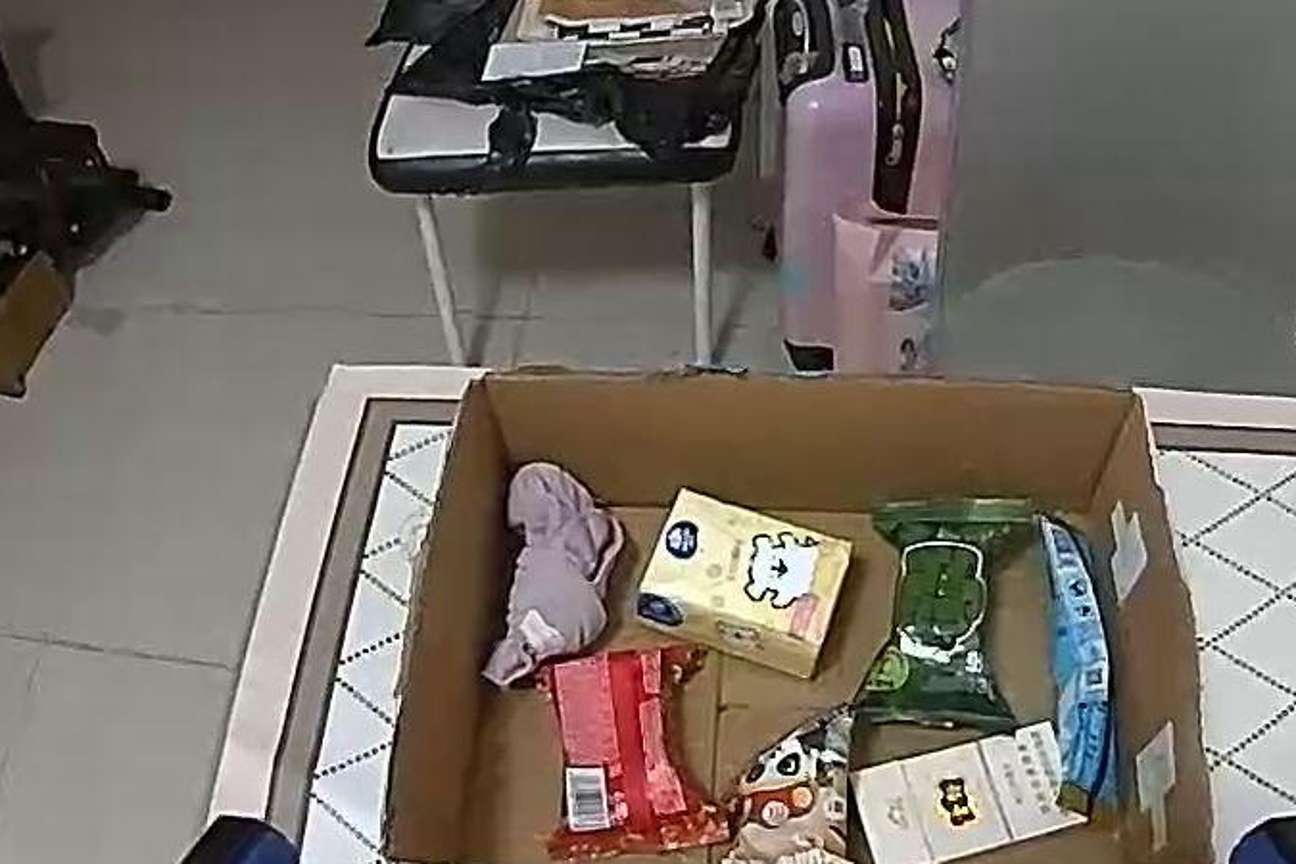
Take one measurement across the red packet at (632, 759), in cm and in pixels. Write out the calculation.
True size: about 9.9 cm
Endpoints: (623, 651), (640, 850)
Apparent size = sqrt((640 - 623)^2 + (850 - 651)^2) = 200 px
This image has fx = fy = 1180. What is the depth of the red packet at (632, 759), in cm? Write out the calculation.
Distance = focal length * true size / apparent size = 1180 * 9.9 / 200 = 58.4 cm
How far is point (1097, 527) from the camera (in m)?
0.645
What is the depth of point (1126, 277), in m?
1.191
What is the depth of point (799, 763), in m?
0.539
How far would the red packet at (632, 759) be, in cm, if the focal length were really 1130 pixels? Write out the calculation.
Distance = focal length * true size / apparent size = 1130 * 9.9 / 200 = 55.9 cm
